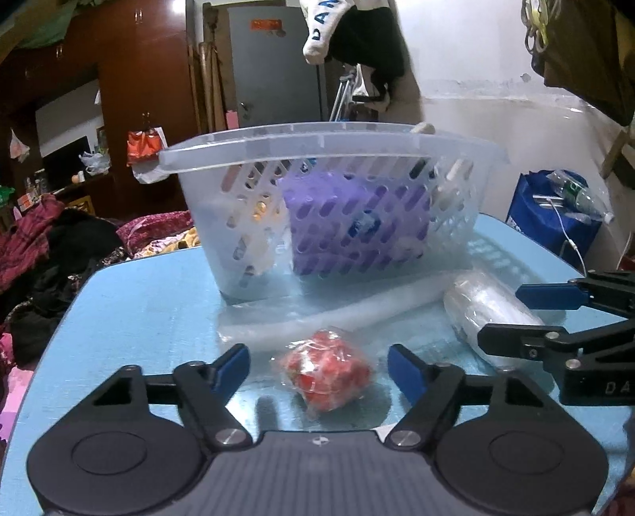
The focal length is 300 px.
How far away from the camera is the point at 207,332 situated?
0.21 meters

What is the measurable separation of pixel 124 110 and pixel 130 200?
0.74 meters

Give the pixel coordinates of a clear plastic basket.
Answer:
(333, 151)

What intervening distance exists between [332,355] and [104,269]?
1.089ft

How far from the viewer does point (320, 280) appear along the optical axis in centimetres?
24.3

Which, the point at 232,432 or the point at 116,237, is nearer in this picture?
the point at 232,432

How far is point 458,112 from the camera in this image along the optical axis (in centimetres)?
84.8

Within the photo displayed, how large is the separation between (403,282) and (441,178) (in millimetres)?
93

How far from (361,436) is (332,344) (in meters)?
0.08

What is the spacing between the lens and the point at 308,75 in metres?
2.12

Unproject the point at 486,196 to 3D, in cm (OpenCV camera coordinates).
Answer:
(56.8, -28.8, 85.0)

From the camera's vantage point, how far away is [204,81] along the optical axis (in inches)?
75.12

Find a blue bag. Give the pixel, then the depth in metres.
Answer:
(552, 222), 0.490 metres

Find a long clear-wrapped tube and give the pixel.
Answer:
(337, 314)

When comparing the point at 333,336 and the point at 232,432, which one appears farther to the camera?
the point at 333,336

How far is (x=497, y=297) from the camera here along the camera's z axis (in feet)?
0.57

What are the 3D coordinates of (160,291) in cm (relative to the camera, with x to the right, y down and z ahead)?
(-15.2, 0.9, 26.1)

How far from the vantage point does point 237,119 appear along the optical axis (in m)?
2.16

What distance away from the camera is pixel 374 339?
19.8cm

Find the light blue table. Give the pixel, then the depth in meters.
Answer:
(131, 302), 0.248 meters

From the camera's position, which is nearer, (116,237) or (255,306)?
(255,306)
